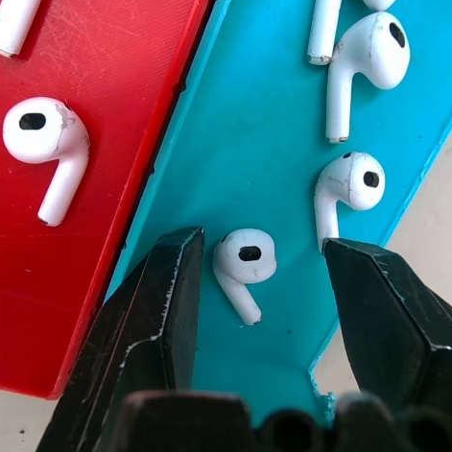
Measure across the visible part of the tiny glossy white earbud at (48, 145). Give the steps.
Real size ≈ 2.4 cm
Endpoints: (28, 100), (73, 197)
Apparent size = √((73 - 28)² + (197 - 100)²) = 107 px
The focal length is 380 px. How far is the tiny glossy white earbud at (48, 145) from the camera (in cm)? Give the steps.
Depth = focal length · real size / apparent size = 380 · 2.4 / 107 = 8.5 cm
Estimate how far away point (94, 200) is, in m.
0.098
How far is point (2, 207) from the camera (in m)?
0.095
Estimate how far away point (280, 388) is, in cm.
11.9
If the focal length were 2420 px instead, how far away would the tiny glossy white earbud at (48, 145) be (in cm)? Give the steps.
Depth = focal length · real size / apparent size = 2420 · 2.4 / 107 = 54.3 cm
